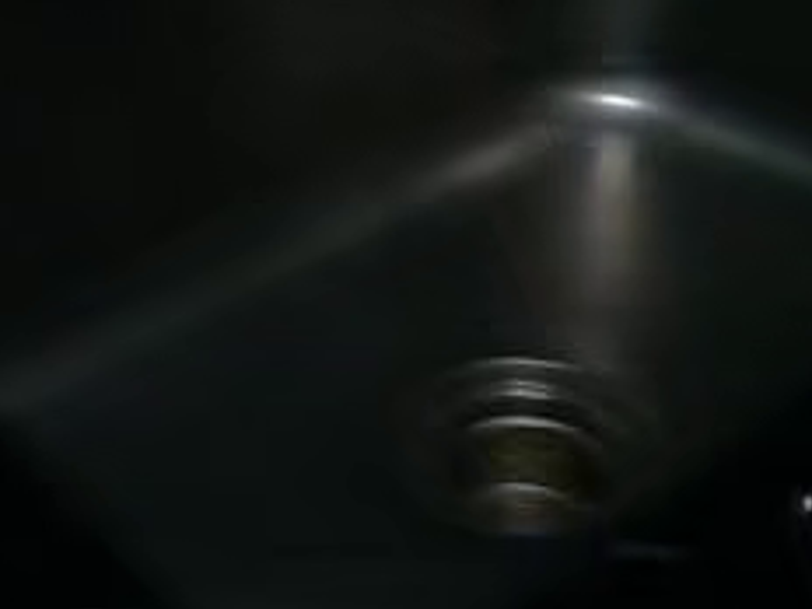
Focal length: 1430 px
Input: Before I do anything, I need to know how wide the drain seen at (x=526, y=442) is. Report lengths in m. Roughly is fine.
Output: 0.09m
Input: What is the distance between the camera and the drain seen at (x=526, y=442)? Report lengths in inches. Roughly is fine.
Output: 24in
